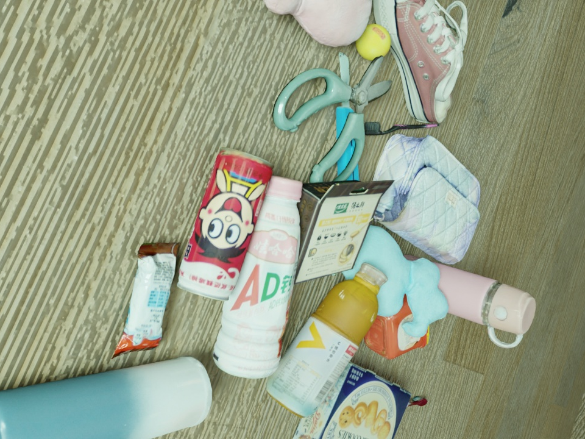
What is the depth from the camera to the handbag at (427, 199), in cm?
77.7
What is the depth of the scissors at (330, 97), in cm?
62.7
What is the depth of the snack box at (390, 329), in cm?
78.9
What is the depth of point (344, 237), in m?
0.592
